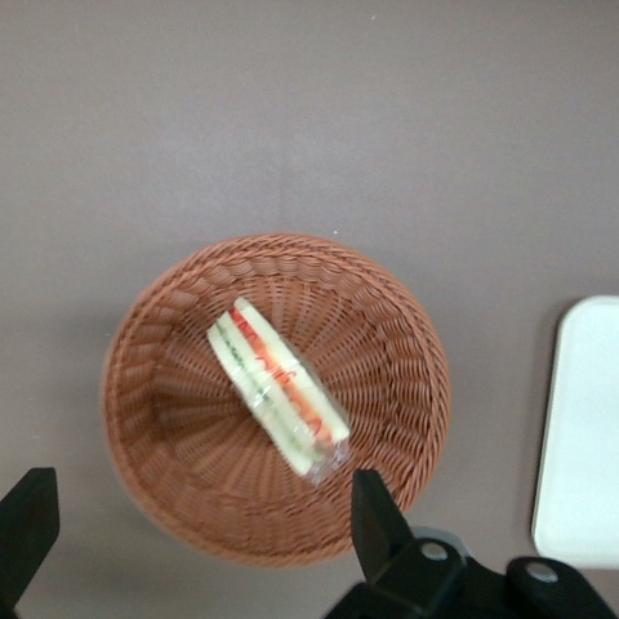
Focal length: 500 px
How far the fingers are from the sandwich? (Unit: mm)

214 mm

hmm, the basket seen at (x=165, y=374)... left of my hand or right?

Left

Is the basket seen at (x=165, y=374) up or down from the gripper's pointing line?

Down

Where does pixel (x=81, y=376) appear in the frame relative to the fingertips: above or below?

Above

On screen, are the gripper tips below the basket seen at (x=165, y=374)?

Yes

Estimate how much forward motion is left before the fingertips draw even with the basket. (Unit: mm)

292 mm

